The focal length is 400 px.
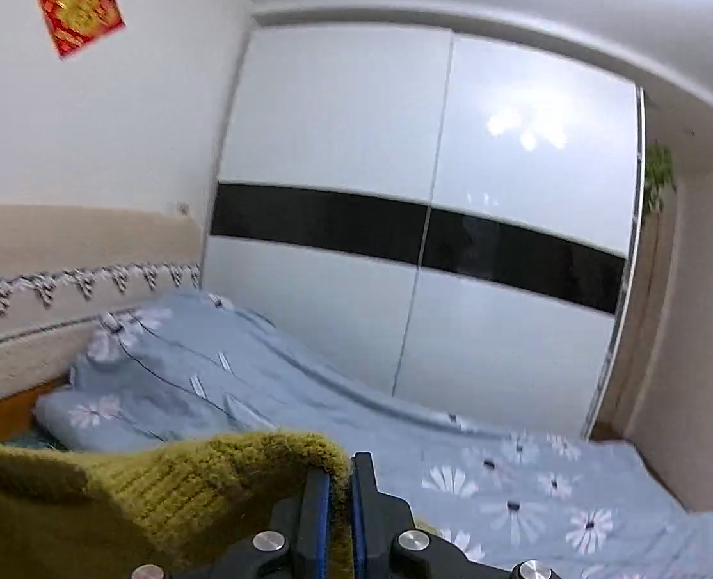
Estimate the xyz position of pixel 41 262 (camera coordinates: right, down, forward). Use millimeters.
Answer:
(-871, -121, 849)

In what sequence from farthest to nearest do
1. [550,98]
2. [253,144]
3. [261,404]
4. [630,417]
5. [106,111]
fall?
[630,417], [253,144], [550,98], [106,111], [261,404]

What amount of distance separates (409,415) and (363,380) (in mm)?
557

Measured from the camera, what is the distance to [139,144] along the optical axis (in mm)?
1360

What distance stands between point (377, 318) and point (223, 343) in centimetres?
82.9

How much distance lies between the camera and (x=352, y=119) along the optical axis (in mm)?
1765

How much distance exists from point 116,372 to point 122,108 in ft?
3.350

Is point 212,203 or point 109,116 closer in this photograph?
point 109,116

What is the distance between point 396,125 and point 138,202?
46.38 inches

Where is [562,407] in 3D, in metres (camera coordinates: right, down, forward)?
(1.006, 0.530, 1.660)

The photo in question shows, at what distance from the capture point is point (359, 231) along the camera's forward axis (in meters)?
1.802

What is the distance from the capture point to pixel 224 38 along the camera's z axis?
5.493ft

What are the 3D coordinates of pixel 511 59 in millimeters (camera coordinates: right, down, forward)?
(755, -1157, 1592)

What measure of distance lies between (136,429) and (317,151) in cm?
144.8

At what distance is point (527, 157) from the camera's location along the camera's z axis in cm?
163.3

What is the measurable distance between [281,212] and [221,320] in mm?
784

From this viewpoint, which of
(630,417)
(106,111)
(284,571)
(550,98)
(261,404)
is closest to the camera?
(284,571)

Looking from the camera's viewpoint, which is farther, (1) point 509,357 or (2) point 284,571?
(1) point 509,357

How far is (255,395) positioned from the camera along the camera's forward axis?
3.375 ft

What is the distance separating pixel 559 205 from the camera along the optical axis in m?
1.627

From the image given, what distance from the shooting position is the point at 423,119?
1.706 metres

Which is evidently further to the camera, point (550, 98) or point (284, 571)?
point (550, 98)

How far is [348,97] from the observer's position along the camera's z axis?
69.27 inches
